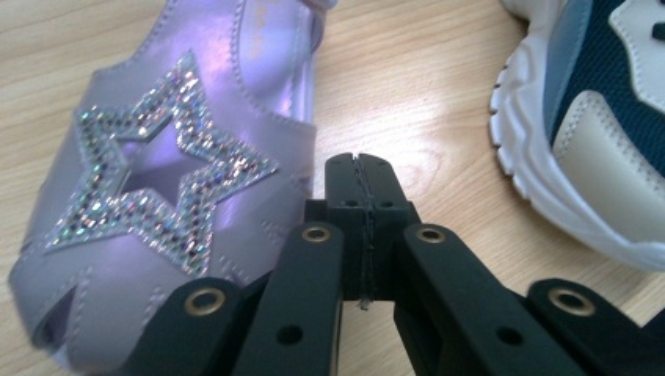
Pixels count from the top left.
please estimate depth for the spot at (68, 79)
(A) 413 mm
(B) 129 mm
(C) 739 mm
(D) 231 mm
(B) 129 mm
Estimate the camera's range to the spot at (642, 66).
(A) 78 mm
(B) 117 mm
(B) 117 mm
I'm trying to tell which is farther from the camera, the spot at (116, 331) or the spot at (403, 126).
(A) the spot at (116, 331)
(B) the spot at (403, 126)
(B) the spot at (403, 126)
